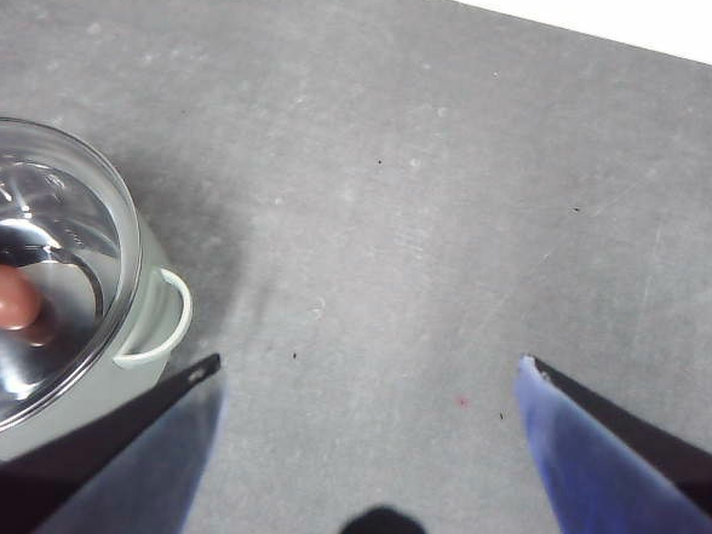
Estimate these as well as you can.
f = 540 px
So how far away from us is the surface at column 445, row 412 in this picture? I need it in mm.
Approximately 490 millimetres.

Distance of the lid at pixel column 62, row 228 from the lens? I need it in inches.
The camera is 18.7 inches from the lid at pixel column 62, row 228.

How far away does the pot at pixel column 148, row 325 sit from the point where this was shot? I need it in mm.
Close to 390 millimetres.

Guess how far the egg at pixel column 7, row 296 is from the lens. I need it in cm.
The depth is 41.0 centimetres.

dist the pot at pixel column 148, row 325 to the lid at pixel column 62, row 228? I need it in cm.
15.3 centimetres or so.

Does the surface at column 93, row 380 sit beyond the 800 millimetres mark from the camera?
No

